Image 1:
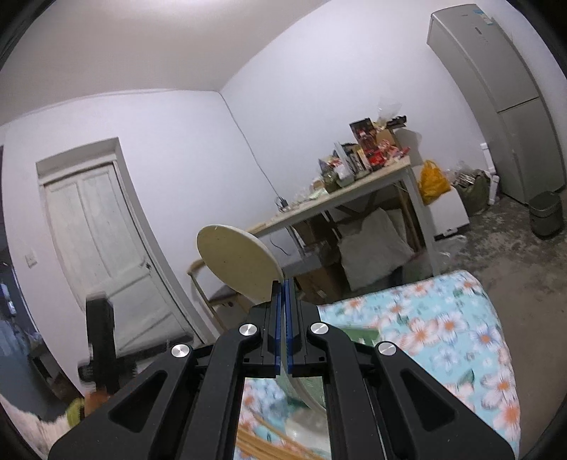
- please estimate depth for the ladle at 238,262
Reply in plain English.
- From the viewpoint of this photo, the ladle at 238,262 is 13 cm away.
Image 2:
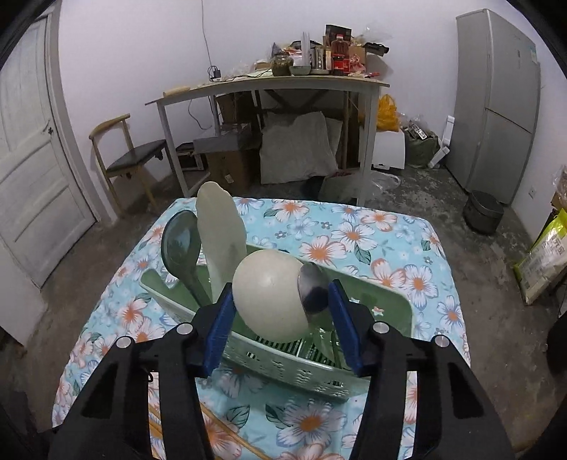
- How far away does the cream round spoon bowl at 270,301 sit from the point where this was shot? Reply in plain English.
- The scene depth at the cream round spoon bowl at 270,301 is 10 cm.
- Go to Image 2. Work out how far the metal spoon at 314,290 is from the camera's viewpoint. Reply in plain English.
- The distance from the camera to the metal spoon at 314,290 is 11 cm.
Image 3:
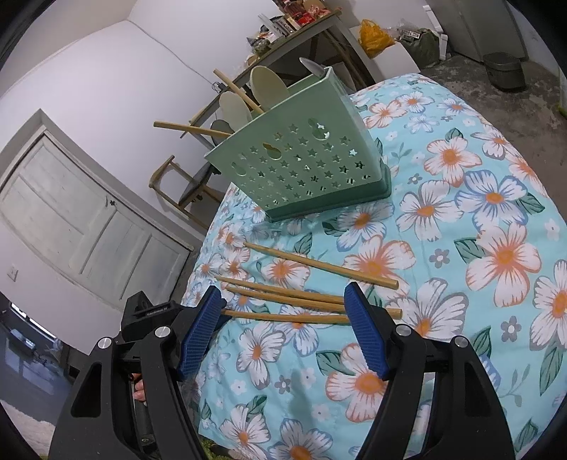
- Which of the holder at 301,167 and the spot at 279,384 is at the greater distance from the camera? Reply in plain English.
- For the holder at 301,167 versus the spot at 279,384, the deeper object is the holder at 301,167.
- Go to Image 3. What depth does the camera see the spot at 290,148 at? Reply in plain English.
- The spot at 290,148 lies at roughly 21 cm from the camera.
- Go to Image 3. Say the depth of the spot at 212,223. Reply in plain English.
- The spot at 212,223 has a depth from the camera of 50 cm.
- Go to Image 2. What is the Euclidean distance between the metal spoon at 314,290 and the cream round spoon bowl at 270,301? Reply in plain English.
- The Euclidean distance from the metal spoon at 314,290 to the cream round spoon bowl at 270,301 measures 2 cm.
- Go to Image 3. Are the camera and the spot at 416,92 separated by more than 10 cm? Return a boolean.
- true
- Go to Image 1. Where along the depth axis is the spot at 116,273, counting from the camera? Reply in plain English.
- Along the camera's viewing axis, the spot at 116,273 is 140 cm out.
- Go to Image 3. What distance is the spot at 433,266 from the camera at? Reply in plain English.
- The depth of the spot at 433,266 is 14 cm.
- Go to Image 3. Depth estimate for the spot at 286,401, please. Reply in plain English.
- The spot at 286,401 sits 15 cm from the camera.
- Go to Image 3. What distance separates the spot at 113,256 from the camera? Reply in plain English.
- The spot at 113,256 sits 138 cm from the camera.
